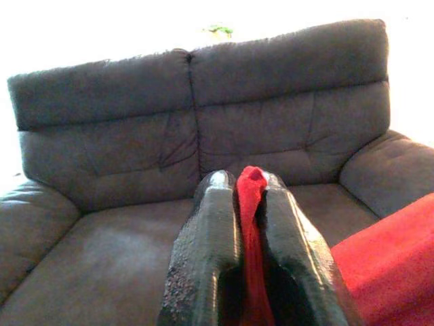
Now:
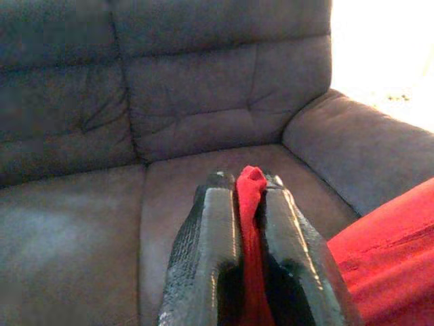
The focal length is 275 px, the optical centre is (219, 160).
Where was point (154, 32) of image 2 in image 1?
[223, 85]
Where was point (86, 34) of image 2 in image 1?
[169, 89]
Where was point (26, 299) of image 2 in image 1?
[119, 304]
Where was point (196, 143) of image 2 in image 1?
hidden
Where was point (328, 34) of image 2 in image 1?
[385, 80]
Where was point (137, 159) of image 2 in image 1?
hidden
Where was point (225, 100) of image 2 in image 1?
[284, 142]
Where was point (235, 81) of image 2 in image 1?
[294, 125]
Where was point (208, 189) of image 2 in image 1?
on the gripper
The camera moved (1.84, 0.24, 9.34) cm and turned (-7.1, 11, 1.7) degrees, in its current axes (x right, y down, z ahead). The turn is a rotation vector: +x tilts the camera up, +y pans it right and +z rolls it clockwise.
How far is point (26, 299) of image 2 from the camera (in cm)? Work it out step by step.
Same point in image 1: (119, 304)
Lens distortion: small
Corrected for the turn = (119, 304) rotated by (7.1, -11, -1.7) degrees = (66, 277)
Parallax in x = 66 - 26 = 40 px
Pixels from centre = 66 - 219 = -153 px
Depth = (focal length * move right - pixels from centre * move ahead) / parallax = (275 * 1.84 - (-153) * 9.34) / 40 = (506 - (-1429.02)) / 40 = 1935.02 / 40 = 48.4 cm
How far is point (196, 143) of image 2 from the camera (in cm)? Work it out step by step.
Same point in image 1: hidden, so can't triangulate
Depth ≈ 86.4 cm
